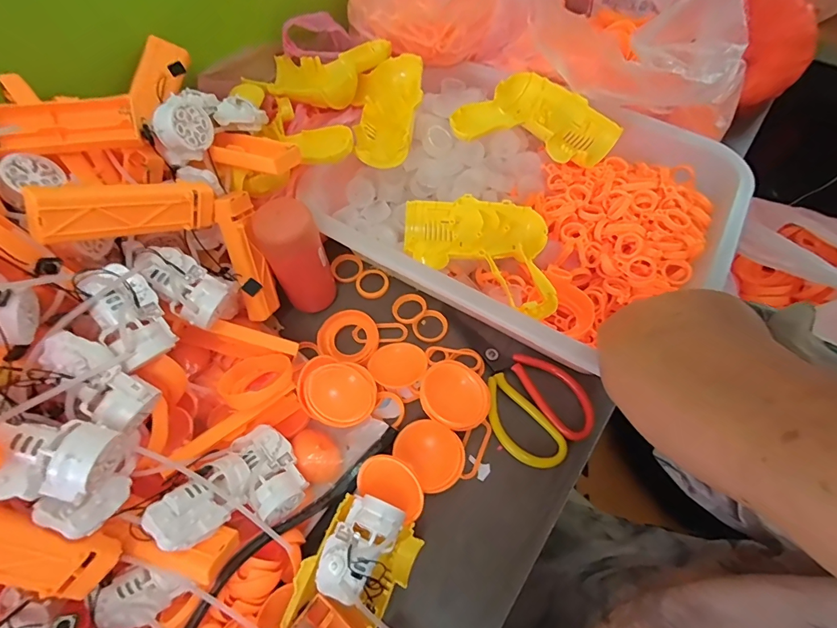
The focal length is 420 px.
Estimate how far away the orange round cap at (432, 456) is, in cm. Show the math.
Opposite edges: (407, 425), (455, 483)
True size ≈ 6.3 cm
Size in the image = sqrt((455 - 407)^2 + (483 - 425)^2) = 75 px
Depth = focal length * true size / size in the image = 420 * 6.3 / 75 = 35.3 cm
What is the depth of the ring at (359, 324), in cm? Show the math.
Opposite edges: (316, 336), (379, 336)
True size ≈ 6.2 cm
Size in the image = 379 - 316 = 63 px
Depth = focal length * true size / size in the image = 420 * 6.2 / 63 = 41.3 cm
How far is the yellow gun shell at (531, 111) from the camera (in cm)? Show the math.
Opposite edges: (458, 108), (614, 145)
True size ≈ 17.0 cm
Size in the image = sqrt((614 - 458)^2 + (145 - 108)^2) = 160 px
Depth = focal length * true size / size in the image = 420 * 17.0 / 160 = 44.6 cm
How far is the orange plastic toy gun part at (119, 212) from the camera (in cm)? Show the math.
Opposite edges: (25, 216), (214, 204)
True size ≈ 12.9 cm
Size in the image = sqrt((214 - 25)^2 + (216 - 204)^2) = 189 px
Depth = focal length * true size / size in the image = 420 * 12.9 / 189 = 28.7 cm
